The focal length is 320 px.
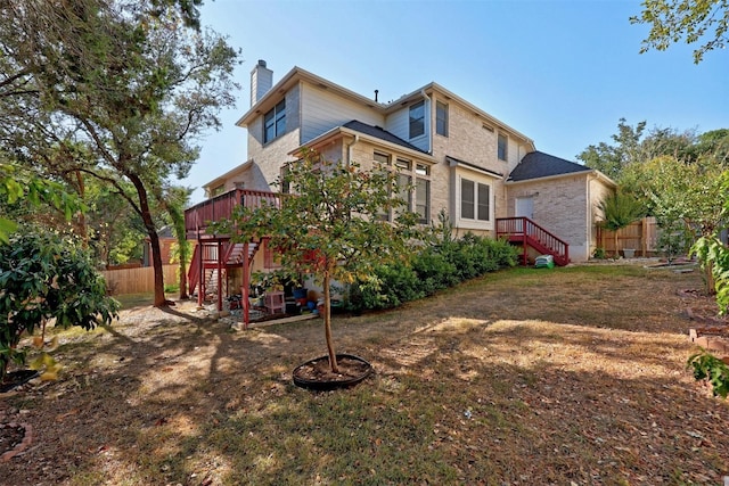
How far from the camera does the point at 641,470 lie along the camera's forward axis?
2428 millimetres

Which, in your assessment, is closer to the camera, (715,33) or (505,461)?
(505,461)

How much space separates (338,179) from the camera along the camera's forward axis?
397cm

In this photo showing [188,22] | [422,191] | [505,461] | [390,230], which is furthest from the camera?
[422,191]

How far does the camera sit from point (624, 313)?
20.7ft

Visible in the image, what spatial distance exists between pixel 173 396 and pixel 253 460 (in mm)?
2056

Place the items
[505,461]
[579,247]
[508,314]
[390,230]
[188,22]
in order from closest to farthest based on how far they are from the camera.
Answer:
1. [505,461]
2. [390,230]
3. [188,22]
4. [508,314]
5. [579,247]

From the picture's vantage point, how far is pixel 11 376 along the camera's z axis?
4926mm

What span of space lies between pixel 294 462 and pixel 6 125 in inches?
395

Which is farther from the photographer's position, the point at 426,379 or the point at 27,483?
the point at 426,379

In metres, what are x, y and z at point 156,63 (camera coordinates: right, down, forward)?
(-4.21, -3.65, 6.50)

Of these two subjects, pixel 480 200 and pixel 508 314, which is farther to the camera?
pixel 480 200

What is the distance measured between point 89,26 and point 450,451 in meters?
6.84

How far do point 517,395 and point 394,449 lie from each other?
1.65m

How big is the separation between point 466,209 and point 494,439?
37.2 feet

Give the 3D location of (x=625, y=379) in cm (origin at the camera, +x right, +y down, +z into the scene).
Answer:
(308, 161, 378)

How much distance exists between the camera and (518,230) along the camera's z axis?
14.4 m

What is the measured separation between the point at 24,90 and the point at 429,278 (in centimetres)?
948

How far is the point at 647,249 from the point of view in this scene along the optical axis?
1558cm

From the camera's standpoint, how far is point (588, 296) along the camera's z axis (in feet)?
25.9

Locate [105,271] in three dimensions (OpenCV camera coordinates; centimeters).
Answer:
(-1297, 143, 1605)

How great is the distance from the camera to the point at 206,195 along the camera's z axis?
17.3 m

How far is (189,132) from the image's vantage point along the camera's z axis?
1076 centimetres
